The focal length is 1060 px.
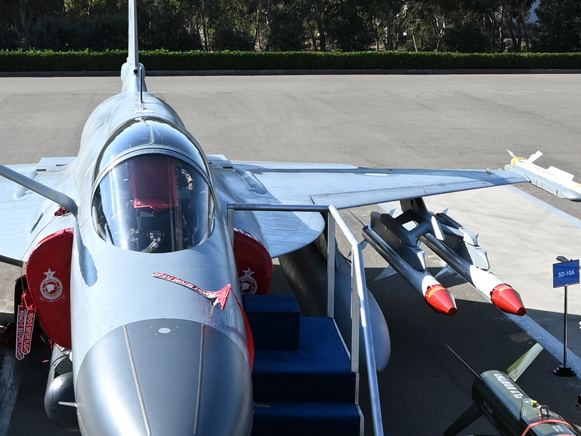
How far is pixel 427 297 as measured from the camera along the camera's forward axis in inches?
486

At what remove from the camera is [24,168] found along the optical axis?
15.9 metres

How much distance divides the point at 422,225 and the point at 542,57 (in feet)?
140

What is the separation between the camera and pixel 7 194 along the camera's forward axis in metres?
13.3

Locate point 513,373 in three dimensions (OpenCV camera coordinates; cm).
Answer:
(203, 143, 1011)

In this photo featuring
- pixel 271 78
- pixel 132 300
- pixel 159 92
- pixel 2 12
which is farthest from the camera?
pixel 2 12

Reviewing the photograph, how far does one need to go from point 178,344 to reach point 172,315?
337 millimetres

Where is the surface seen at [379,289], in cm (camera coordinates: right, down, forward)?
(128, 104, 1587)

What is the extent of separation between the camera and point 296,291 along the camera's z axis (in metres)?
13.9

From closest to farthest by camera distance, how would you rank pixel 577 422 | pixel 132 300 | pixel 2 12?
pixel 132 300, pixel 577 422, pixel 2 12

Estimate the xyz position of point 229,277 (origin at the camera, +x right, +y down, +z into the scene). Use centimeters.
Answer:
(-48, 46, 821)

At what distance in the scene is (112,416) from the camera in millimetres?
6818

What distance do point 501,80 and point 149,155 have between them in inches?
1682

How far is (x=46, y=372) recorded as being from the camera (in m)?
12.0

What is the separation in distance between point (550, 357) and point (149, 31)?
160 ft

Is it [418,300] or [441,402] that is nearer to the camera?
[441,402]

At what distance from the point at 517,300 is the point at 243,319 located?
5.12 meters

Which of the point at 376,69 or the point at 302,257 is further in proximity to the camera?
the point at 376,69

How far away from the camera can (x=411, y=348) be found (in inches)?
520

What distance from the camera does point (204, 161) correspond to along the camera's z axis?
31.4 feet

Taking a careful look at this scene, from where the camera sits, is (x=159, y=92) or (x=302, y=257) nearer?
(x=302, y=257)

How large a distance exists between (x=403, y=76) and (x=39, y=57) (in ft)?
59.8

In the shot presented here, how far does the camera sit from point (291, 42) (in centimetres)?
5758
